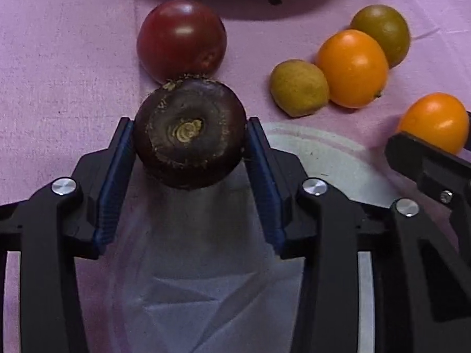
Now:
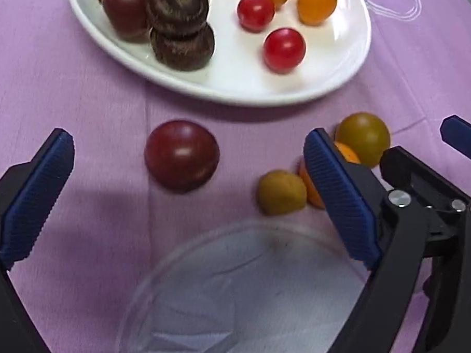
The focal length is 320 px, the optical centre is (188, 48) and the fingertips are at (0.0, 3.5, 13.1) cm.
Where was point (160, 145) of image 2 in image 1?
[155, 27]
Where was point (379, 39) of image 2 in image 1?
out of view
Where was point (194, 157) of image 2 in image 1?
[197, 37]
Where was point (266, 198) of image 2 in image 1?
[285, 90]
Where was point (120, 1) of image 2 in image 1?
out of view
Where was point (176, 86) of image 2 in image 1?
out of view
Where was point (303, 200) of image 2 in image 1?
[326, 97]
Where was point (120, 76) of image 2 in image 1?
out of view
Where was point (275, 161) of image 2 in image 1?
[287, 55]
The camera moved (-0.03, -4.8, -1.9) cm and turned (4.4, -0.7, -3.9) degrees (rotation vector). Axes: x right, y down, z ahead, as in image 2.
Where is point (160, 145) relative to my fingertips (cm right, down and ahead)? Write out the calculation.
In image 1: (155, 27)
Lens distortion: small
Without the rotation = (155, 27) rotated by (-4.4, 0.7, 3.9) degrees = (160, 50)
Parallax in y = 50 - 145 = -95 px
Pixels from centre = 50 - 48 = 2 px
Depth = (focal length * move down - pixels from centre * move ahead) / parallax = (320 * (-4.8) - 2 * (-1.9)) / (-95) = (-1536 - (-3.8)) / (-95) = -1532.2 / (-95) = 16.1 cm
Right of the camera ≈ -1.4 cm
Down from the camera ≈ 5.1 cm
Offset = (right, down, depth) - fingertips = (-1.4, 5.1, 16.1) - (0.0, 3.5, 13.1) = (-1.4, 1.6, 3.0) cm
Between the fingers? no
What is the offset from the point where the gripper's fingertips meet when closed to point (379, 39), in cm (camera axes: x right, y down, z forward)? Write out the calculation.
In image 1: out of view, so can't triangulate
Depth ≈ 27.5 cm
Right of the camera ≈ 18.9 cm
Down from the camera ≈ -0.9 cm
Offset = (right, down, depth) - fingertips = (18.9, -0.9, 27.5) - (0.0, 3.5, 13.1) = (18.9, -4.4, 14.4) cm
Between the fingers? no
